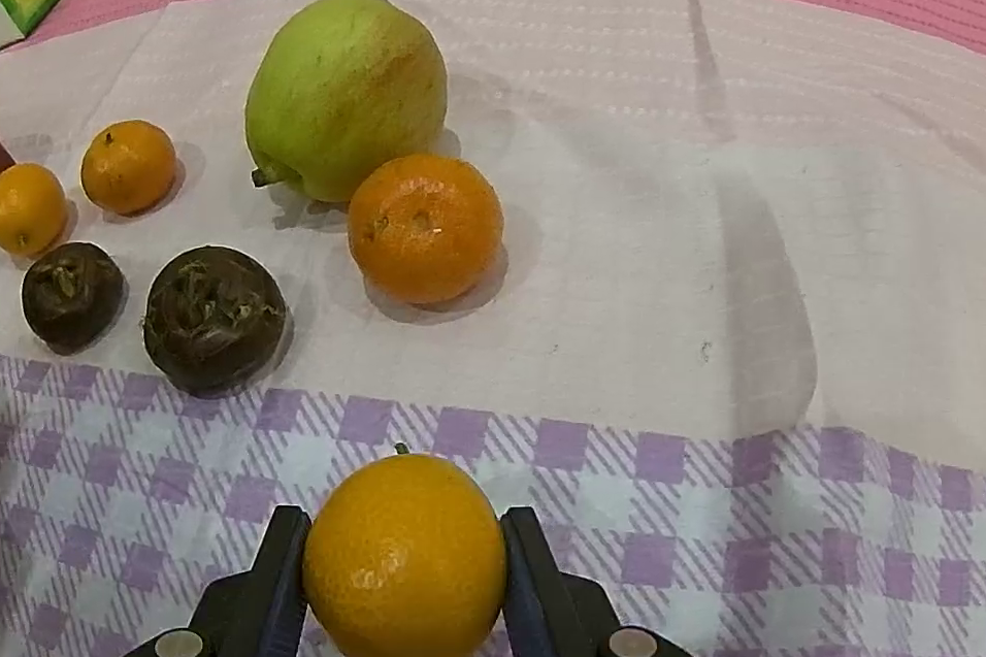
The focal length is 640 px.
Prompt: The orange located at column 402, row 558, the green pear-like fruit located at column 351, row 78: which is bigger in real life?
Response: The green pear-like fruit

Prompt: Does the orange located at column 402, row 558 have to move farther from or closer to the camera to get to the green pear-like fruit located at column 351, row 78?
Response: Farther

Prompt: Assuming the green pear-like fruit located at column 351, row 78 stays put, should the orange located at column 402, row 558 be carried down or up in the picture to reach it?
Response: Up

